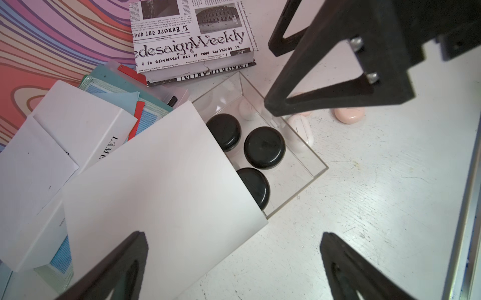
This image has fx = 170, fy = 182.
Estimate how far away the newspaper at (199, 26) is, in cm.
35.9
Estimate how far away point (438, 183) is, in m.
0.260
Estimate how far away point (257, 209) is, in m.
0.147
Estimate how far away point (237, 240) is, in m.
0.140
